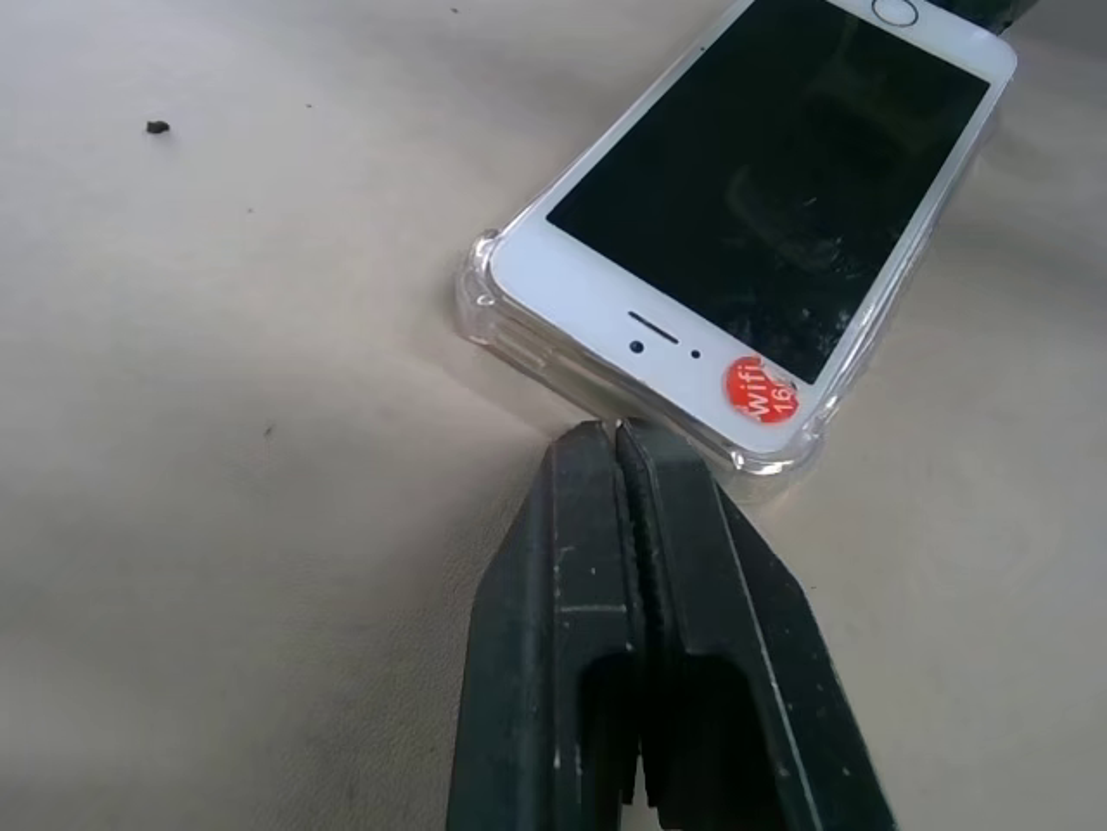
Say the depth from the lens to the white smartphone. 12.0 centimeters
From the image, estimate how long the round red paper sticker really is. 1.2 centimeters
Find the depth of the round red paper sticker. 10.1 centimeters
